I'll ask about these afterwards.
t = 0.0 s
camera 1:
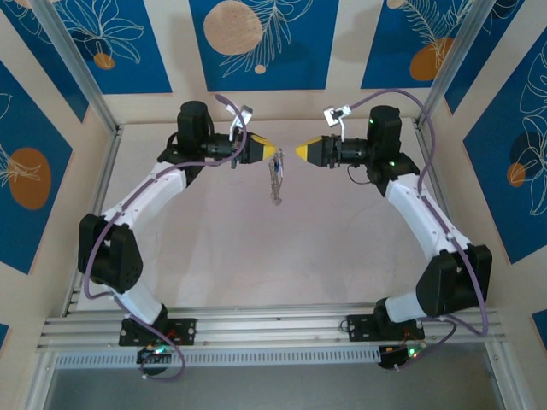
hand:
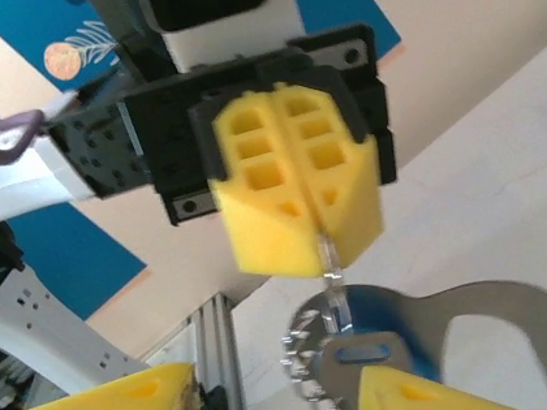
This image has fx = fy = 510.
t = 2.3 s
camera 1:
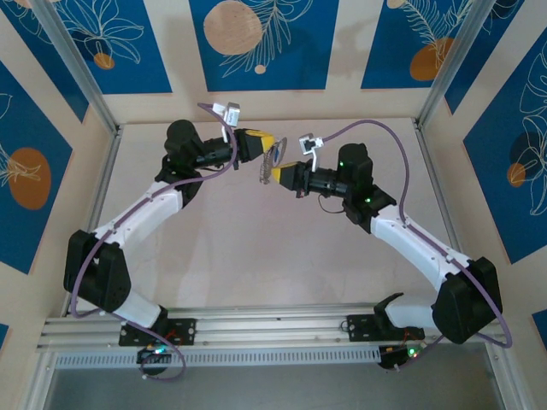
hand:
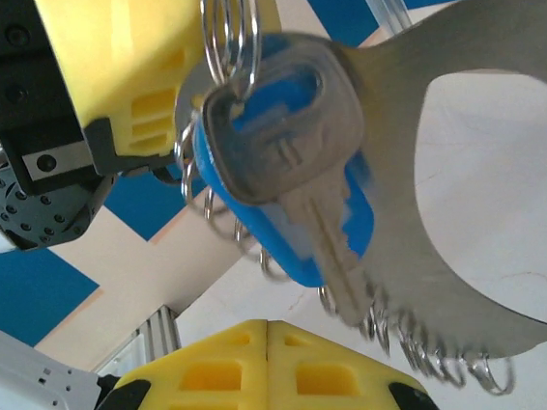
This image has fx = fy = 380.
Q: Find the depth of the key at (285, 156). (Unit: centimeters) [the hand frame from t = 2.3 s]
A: 5.9 centimetres
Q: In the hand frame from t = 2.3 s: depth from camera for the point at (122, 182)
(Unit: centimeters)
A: 66.0 centimetres
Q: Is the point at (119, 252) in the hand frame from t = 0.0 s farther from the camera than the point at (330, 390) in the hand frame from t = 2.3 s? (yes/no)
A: Yes
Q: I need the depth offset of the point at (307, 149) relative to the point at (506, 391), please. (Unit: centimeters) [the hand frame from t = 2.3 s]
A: -25.6 centimetres
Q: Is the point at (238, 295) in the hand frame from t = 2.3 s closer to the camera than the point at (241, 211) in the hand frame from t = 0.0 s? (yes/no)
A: No
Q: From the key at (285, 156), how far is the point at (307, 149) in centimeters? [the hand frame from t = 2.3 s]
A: 0.4 centimetres
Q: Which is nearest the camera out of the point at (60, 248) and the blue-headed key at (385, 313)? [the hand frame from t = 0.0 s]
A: The blue-headed key at (385, 313)
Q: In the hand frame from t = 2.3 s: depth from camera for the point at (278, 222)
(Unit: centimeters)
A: 6.3 centimetres
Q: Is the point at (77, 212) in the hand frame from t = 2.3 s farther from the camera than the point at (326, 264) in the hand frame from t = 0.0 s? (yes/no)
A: Yes
